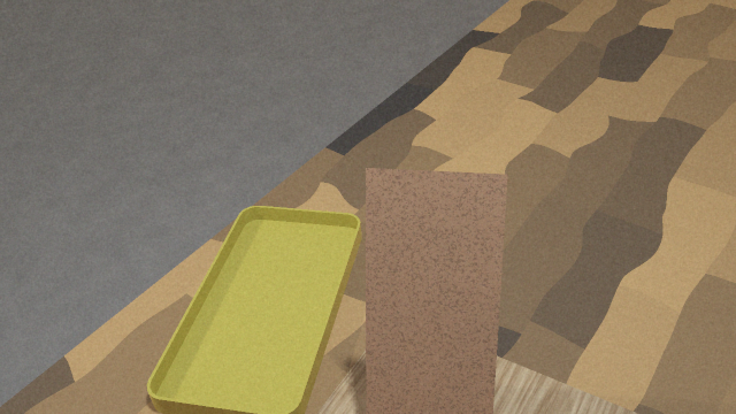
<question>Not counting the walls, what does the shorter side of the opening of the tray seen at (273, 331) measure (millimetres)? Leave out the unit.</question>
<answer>73</answer>
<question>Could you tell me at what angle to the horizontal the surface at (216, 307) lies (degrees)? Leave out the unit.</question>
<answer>0</answer>
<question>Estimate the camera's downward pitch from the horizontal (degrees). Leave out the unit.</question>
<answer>39</answer>
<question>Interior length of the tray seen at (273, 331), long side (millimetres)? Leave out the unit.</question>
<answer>142</answer>
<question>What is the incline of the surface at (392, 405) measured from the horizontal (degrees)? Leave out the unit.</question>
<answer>69</answer>
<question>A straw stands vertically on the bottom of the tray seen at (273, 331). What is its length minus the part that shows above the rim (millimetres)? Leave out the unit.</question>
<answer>10</answer>
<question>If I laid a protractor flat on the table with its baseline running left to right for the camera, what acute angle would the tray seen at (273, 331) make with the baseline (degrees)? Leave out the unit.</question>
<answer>78</answer>
